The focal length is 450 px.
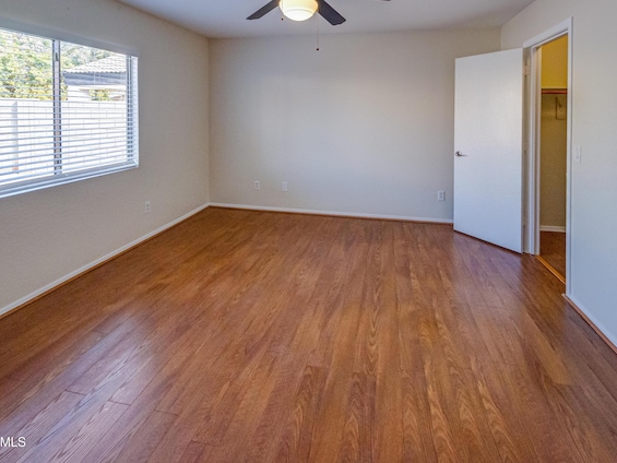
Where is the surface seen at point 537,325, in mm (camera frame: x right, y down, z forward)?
(1460, 602, 2912)

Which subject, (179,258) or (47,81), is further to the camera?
(179,258)

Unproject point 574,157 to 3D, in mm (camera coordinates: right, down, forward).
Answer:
(1913, -530, 3290)

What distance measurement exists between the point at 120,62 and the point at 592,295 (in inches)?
173

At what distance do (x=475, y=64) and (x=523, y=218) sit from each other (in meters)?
1.75

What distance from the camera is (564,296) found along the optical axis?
3.42 metres

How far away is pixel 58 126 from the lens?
3517 millimetres

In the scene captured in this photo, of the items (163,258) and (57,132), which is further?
(163,258)

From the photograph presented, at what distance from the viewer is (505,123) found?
15.2 ft

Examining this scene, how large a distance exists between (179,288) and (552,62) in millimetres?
4657

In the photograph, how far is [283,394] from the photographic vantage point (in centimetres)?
214

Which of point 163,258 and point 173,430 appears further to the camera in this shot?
point 163,258

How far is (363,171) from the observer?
6077 mm

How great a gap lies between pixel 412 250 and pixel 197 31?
12.5 ft

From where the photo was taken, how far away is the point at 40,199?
3289 millimetres

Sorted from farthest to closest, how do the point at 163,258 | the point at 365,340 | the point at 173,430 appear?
the point at 163,258 > the point at 365,340 > the point at 173,430

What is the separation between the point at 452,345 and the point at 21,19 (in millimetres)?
3533

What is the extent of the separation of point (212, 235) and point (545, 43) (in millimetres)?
3783

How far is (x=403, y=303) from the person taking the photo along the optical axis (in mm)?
3284

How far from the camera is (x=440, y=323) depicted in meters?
2.94

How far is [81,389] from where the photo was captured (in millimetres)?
2137

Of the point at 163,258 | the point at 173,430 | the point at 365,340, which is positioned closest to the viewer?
the point at 173,430

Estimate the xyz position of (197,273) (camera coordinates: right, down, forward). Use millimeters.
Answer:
(-958, 361, 3858)
